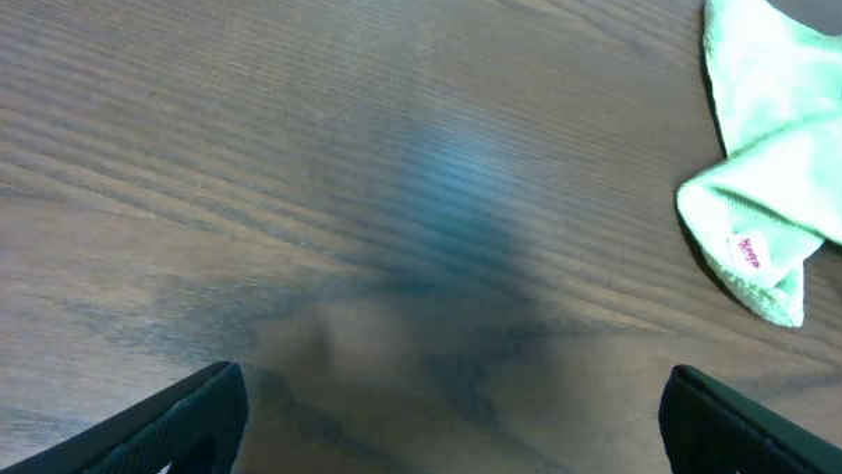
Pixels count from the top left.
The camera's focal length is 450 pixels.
Query: Which way is the cloth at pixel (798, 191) from the gripper, left or right?
Result: right
Query: what's the forward distance to the cloth from the fingertips along the gripper's axis
Result: 0.165 meters
